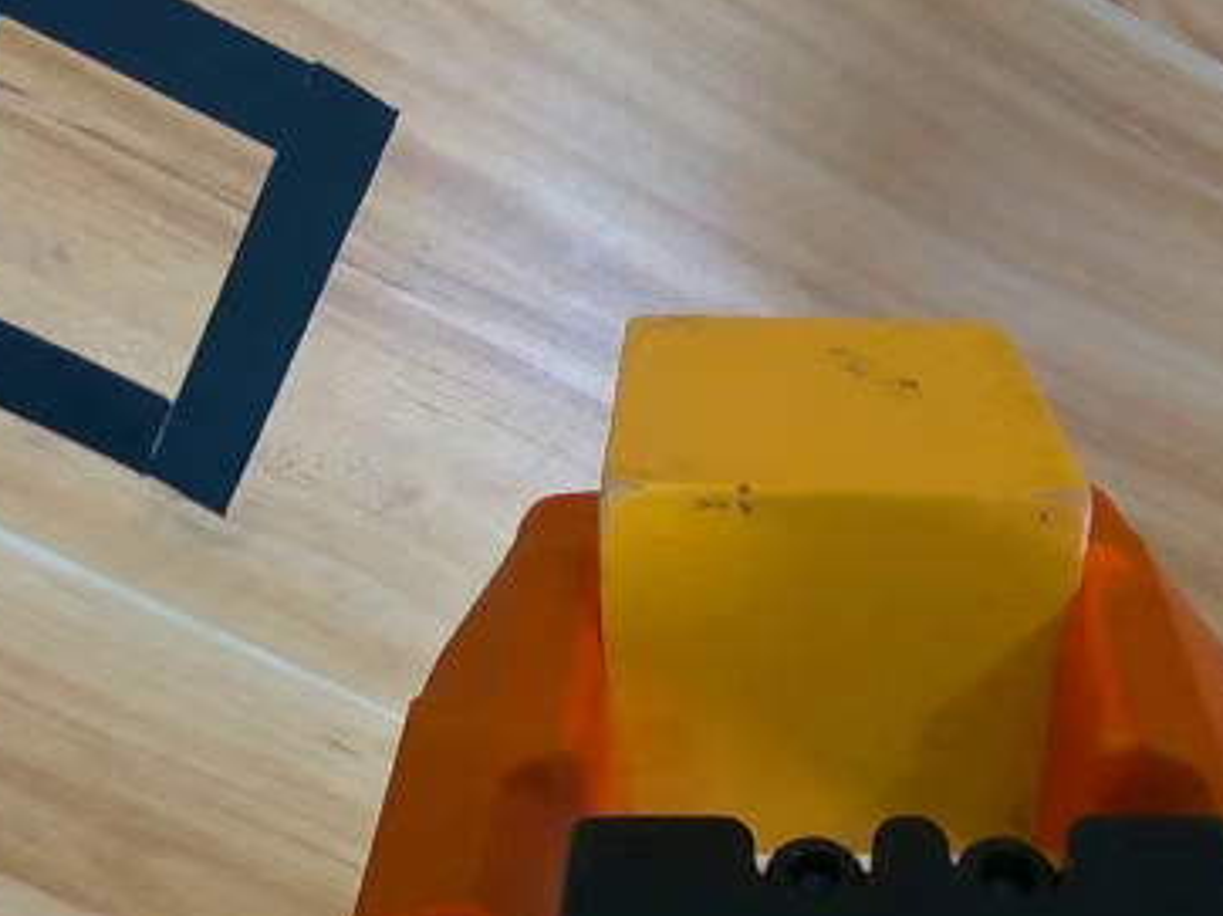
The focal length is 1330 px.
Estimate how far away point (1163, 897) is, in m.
0.077
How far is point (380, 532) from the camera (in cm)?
30.4
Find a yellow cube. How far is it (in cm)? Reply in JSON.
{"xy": [846, 501], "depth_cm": 11.6}
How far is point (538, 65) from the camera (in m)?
0.271
